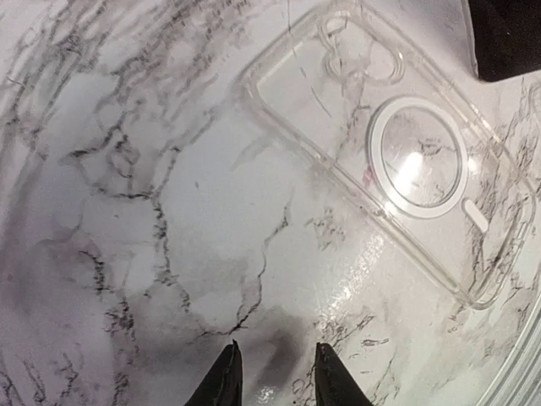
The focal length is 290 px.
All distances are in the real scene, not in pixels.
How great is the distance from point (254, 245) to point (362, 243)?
0.043 meters

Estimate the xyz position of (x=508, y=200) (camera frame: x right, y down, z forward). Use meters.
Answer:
(0.126, -0.005, 0.120)

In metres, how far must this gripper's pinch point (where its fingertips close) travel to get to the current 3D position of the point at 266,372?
0.018

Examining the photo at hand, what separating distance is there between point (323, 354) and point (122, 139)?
0.108m

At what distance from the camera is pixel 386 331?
4.30 inches

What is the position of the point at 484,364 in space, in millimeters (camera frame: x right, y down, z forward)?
(118, 88, 115)

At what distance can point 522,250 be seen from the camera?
0.120 metres

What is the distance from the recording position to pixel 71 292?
96 mm

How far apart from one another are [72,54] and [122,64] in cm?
3.3

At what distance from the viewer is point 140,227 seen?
0.331 feet

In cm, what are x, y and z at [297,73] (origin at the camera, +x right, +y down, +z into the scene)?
(0.9, -5.7, 11.0)

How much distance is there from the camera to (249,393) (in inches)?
4.02

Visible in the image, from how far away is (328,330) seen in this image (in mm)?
107

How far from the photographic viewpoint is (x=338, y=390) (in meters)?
0.063

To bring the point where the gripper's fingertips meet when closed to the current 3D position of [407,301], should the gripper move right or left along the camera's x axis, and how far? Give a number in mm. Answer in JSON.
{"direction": "right", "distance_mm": 56}

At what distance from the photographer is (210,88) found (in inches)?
4.17

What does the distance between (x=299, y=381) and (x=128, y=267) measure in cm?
8.3

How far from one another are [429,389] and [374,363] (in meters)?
0.043

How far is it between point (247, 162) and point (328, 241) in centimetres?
4.3

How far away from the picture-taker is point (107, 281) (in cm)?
9.8

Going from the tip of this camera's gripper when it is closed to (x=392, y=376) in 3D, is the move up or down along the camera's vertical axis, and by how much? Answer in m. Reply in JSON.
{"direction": "down", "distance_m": 0.024}

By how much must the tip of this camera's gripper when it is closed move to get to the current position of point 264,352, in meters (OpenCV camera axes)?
(-0.006, 0.004, 0.011)
